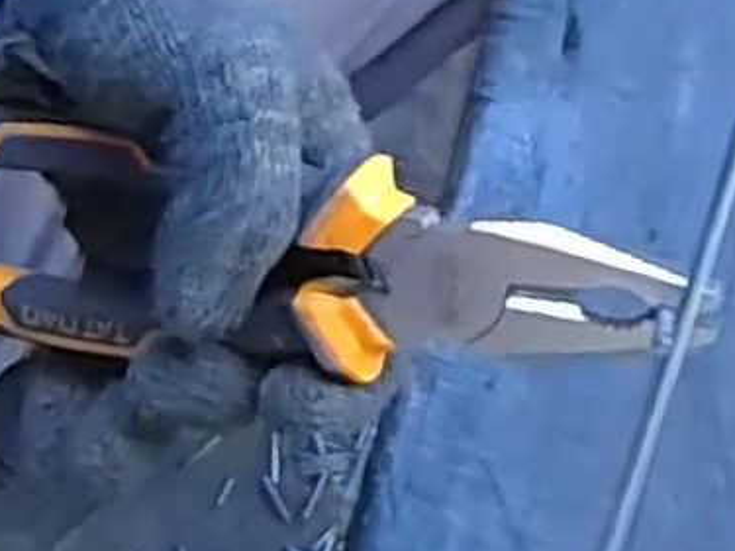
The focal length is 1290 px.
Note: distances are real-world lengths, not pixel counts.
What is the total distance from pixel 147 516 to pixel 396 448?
0.407 m

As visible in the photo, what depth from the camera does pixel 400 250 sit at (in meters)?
0.293

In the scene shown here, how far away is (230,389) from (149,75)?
0.251 feet

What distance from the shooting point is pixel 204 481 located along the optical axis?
34.21 inches

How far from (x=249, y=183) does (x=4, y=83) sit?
0.284 ft

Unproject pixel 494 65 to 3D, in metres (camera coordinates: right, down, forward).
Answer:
(0.051, -0.086, 0.536)

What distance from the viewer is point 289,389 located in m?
0.302

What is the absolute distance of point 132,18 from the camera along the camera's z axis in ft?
0.904

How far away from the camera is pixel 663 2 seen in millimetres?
554

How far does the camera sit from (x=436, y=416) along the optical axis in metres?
0.492

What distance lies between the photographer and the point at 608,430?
1.641ft

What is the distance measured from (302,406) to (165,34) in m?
0.091

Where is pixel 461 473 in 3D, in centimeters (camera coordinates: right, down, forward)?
(3.3, 7.2, 48.7)

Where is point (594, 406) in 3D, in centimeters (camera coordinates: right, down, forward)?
(8.2, 4.8, 50.1)

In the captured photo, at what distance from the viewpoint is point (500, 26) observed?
543 mm

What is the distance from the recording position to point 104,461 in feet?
1.013

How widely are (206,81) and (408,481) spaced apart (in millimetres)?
250

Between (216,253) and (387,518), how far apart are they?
0.231 m
